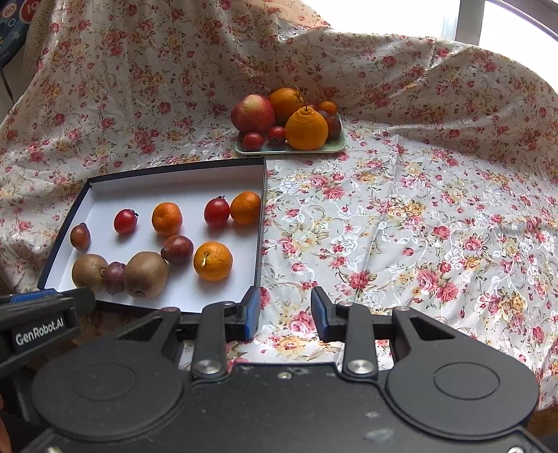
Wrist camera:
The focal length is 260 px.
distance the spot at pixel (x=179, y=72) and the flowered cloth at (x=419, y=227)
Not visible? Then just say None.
484 millimeters.
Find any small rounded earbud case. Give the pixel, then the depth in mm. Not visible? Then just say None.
None
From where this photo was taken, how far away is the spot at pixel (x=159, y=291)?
249 millimeters.
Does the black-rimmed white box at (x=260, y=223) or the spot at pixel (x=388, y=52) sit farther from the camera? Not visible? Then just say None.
The spot at pixel (x=388, y=52).
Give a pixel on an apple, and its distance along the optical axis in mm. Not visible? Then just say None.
(x=253, y=113), 385 millimeters
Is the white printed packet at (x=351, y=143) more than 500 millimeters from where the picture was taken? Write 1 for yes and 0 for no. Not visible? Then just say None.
None
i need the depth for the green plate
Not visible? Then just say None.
404 millimeters.
